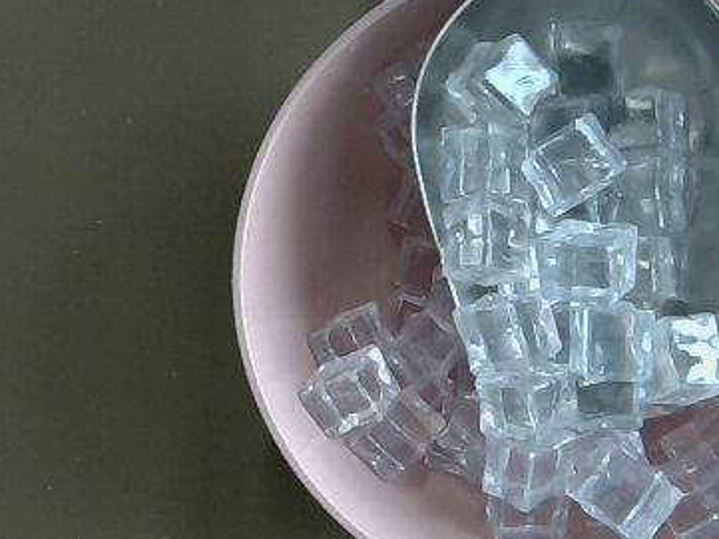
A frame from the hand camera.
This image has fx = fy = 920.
> Camera distance of point x=488, y=396?
[1] 0.196 meters
[2] 0.283 meters
[3] 0.135 meters
[4] 0.094 meters
2
> depth check: point x=190, y=460 beyond the metal scoop at pixel x=664, y=20?
[1] No
[2] Yes
2
> Is it point x=130, y=482 or point x=343, y=144 that's closer to the camera?
[1] point x=130, y=482
[2] point x=343, y=144
2
> How do point x=202, y=325 and point x=477, y=414 compare, which is closer to the camera?
[1] point x=202, y=325
[2] point x=477, y=414
2
> distance from camera to point x=614, y=30?
[1] 0.190 meters
[2] 0.276 meters
2
> Please give distance of the metal scoop at pixel x=664, y=20 from point x=343, y=144.
[1] 0.162 meters
[2] 0.112 meters
2
